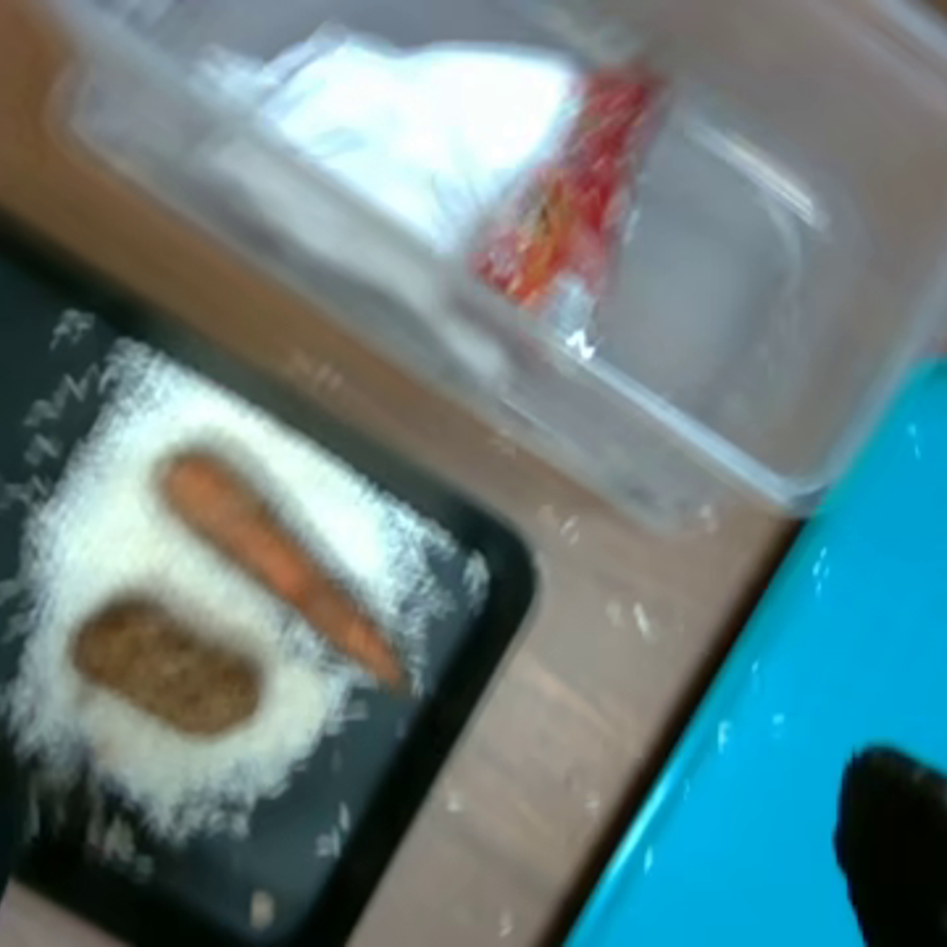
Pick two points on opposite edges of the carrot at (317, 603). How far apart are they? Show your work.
Physical span ~ 12.0 cm
Endpoints: (172, 458), (399, 685)
Span in the image = sqrt((399 - 172)**2 + (685 - 458)**2) = 321 px
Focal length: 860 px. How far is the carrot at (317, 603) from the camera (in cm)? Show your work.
Distance from the camera = focal length * physical span / span in the image = 860 * 12.0 / 321 = 32.1 cm
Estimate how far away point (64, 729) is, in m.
0.313
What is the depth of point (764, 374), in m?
0.379
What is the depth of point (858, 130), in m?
0.347
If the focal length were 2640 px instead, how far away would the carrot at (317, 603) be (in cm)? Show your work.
Distance from the camera = focal length * physical span / span in the image = 2640 * 12.0 / 321 = 98.7 cm
